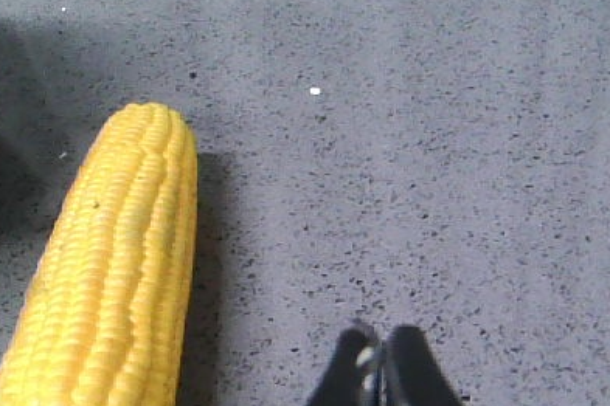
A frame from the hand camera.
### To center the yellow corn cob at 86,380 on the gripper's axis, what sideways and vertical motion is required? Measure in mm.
78 to the left, 52 down

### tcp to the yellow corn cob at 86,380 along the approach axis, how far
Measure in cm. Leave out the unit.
7.3

